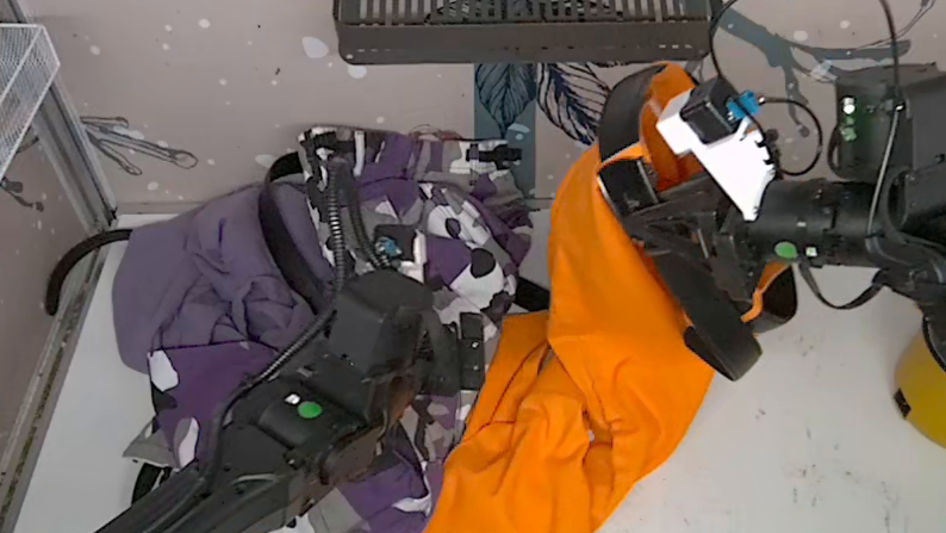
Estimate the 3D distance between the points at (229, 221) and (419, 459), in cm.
38.9
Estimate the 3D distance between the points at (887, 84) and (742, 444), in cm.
58.0
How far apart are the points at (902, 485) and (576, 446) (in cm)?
37.0
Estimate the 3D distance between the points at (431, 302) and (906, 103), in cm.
32.8
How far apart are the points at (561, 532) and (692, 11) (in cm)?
57.6
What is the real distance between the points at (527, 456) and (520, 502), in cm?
4.9
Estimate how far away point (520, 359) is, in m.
1.03
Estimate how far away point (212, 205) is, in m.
1.22
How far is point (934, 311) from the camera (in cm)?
49.4
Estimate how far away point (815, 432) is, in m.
1.00
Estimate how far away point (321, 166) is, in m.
1.08
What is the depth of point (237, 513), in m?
0.52
